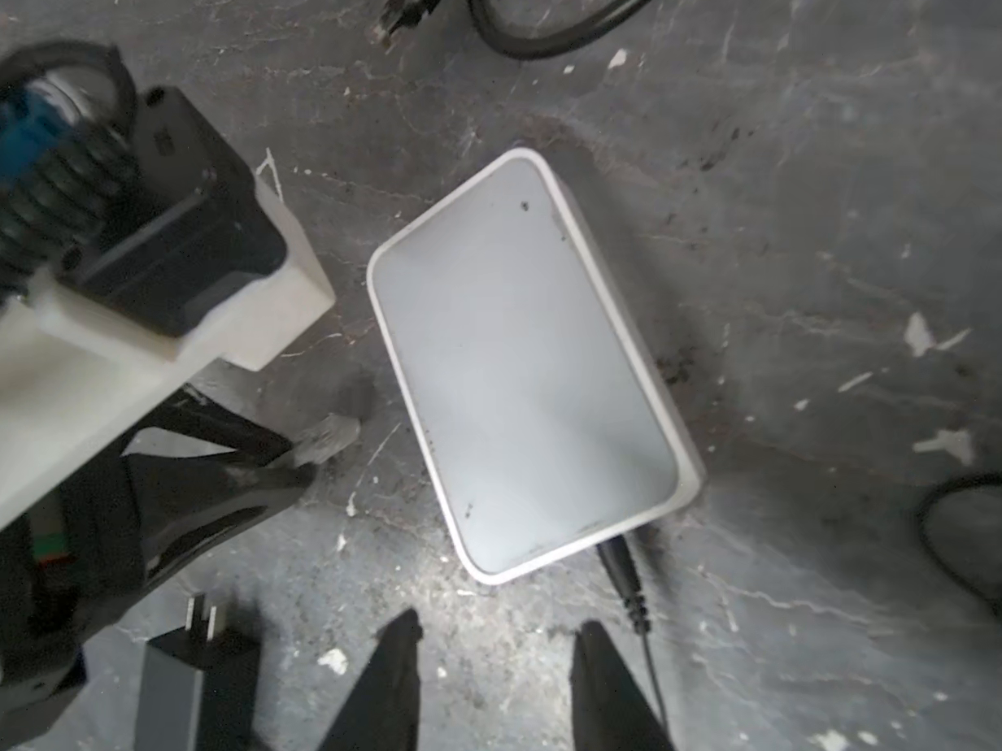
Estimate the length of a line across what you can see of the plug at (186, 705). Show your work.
Physical size ≈ 4.0 cm
Opposite edges: (139, 700), (252, 714)
Size in pixels = √((252 - 139)² + (714 - 700)²) = 114 px
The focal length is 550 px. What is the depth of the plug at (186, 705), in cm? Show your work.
Depth = focal length × physical size / size in pixels = 550 × 4.0 / 114 = 19.3 cm
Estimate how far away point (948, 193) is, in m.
0.133
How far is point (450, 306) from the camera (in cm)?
16.5
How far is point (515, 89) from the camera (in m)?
0.189
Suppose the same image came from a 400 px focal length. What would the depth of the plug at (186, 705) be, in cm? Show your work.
Depth = focal length × physical size / size in pixels = 400 × 4.0 / 114 = 14.0 cm
